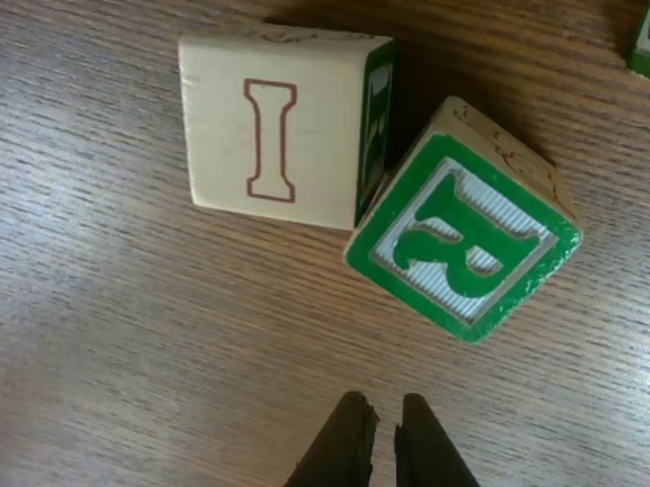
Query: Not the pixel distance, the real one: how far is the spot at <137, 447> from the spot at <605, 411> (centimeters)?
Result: 15.0cm
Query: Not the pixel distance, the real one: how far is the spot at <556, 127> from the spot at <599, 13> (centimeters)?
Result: 2.2cm
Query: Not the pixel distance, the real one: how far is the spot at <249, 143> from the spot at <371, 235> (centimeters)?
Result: 2.5cm
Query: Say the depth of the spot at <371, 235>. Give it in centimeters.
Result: 8.6cm
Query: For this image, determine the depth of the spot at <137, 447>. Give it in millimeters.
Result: 183mm
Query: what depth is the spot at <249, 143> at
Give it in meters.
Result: 0.086m
